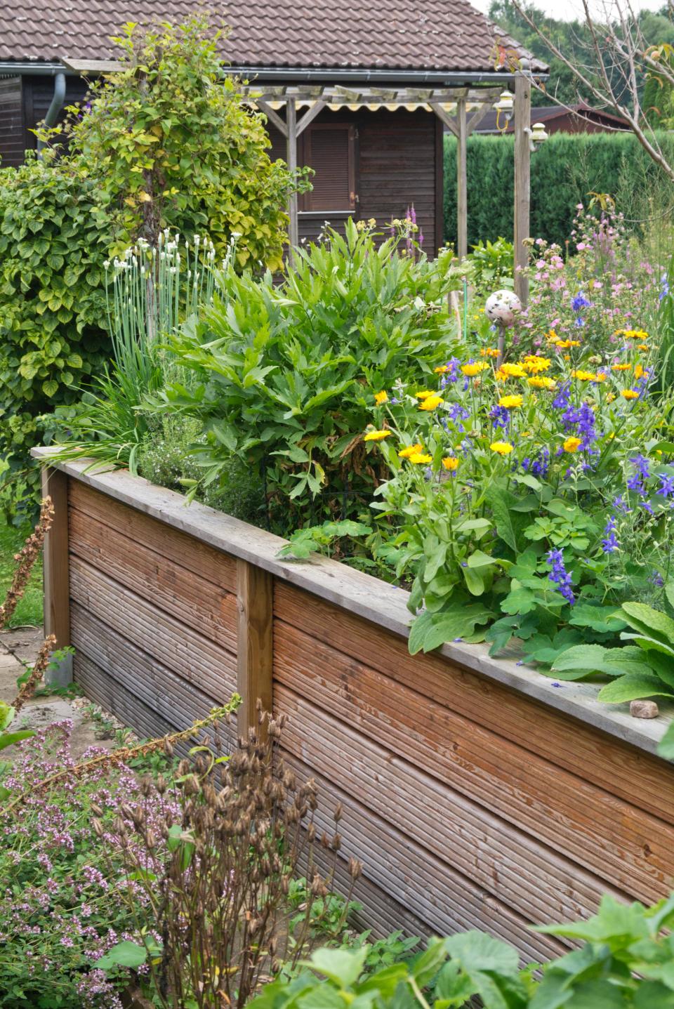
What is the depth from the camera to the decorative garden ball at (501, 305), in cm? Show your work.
Edge pixels: (484, 307), (522, 307)
True size across the view ≈ 17.5 cm
Size in the image = 522 − 484 = 38 px
Focal length ≈ 1170 px
Distance = focal length × true size ÷ size in the image = 1170 × 17.5 ÷ 38 = 538.8 cm
